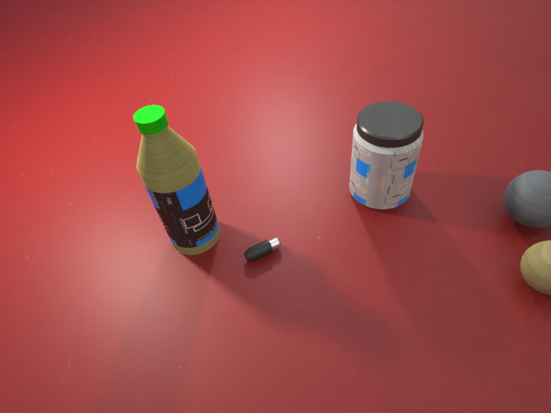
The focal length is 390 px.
nearer item, the plug at (262, 249) vs the bottle at (175, 183):
The bottle.
nearer item, point (399, 111) vs point (277, 73):
Point (399, 111).
nearer item, the ball at (529, 199) vs point (85, 234):
The ball at (529, 199).
nearer item, point (355, 196) vs the jar at (385, 153):
The jar at (385, 153).
nearer item, point (187, 398) vs point (111, 131):
Point (187, 398).
point (315, 267) distance from viewpoint:
45.9 cm.
